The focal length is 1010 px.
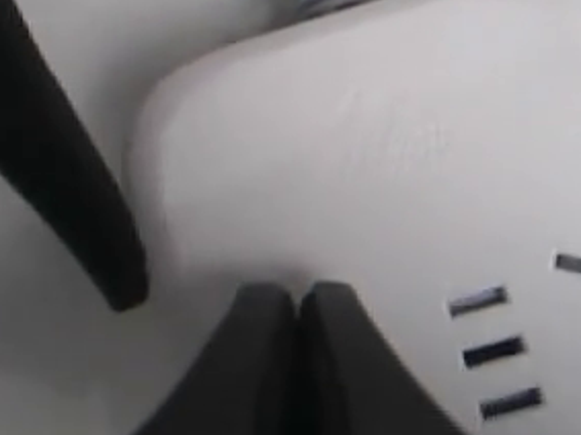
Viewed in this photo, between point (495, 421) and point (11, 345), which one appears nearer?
point (495, 421)

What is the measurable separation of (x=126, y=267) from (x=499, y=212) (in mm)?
46

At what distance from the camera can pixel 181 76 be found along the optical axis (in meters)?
0.126

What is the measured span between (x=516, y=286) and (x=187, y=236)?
1.55 inches

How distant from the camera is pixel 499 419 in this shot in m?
0.117

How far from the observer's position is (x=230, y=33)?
14.3cm

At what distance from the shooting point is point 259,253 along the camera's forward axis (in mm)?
122

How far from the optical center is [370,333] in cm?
10.5

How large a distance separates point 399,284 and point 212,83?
0.110ft

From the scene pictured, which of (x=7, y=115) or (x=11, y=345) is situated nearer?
(x=7, y=115)

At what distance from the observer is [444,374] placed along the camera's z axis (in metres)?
0.118

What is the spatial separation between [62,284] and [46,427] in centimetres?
1.9

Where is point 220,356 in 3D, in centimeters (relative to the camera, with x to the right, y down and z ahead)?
(-0.7, 1.3, 9.9)

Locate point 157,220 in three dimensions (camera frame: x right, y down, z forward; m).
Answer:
(-0.016, 0.000, 0.124)

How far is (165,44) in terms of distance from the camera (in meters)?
0.143

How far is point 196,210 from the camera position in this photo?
0.124 meters

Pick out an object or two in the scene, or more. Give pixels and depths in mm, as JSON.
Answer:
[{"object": "strip", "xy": [450, 134], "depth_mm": 121}]

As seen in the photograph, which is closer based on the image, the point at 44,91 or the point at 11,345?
the point at 44,91
